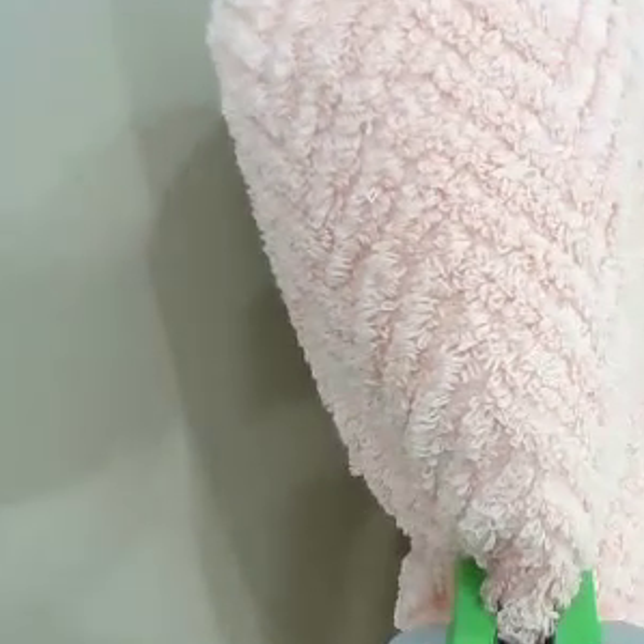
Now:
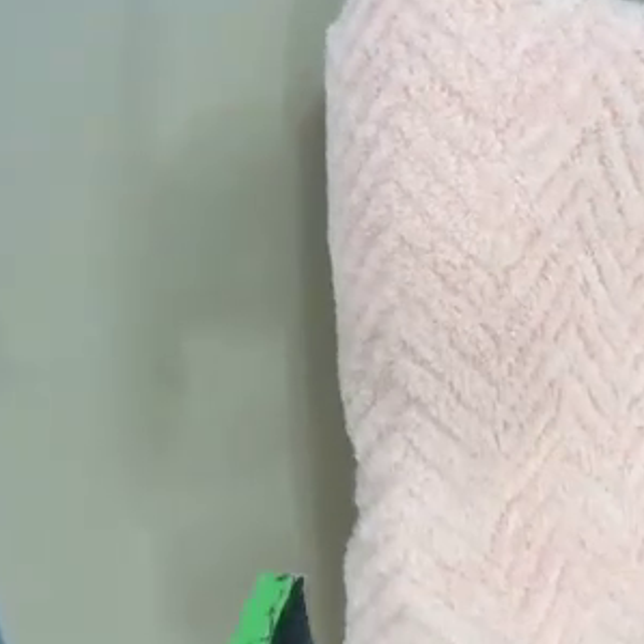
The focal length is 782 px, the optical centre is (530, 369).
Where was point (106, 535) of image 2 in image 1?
out of view
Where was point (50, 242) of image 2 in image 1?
out of view
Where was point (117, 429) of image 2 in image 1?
out of view
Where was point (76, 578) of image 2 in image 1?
out of view
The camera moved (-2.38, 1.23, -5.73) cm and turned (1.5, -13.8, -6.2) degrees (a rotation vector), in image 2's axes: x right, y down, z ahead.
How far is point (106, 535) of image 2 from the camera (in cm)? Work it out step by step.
Same point in image 1: out of view, so can't triangulate
Estimated depth ≈ 20.9 cm
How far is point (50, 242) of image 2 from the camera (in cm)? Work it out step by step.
Same point in image 1: out of view, so can't triangulate
Estimated depth ≈ 19.2 cm
